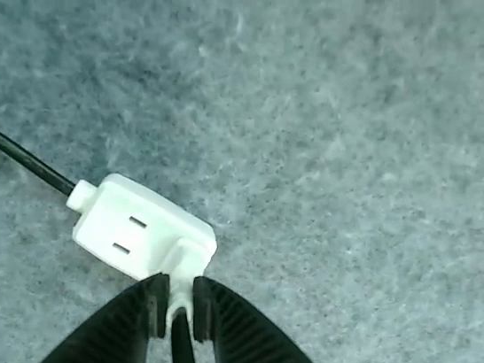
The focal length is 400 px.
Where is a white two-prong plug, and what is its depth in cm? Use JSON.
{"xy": [132, 227], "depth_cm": 12.4}
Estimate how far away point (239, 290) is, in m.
0.141
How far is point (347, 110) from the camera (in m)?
0.119
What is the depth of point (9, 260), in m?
0.138
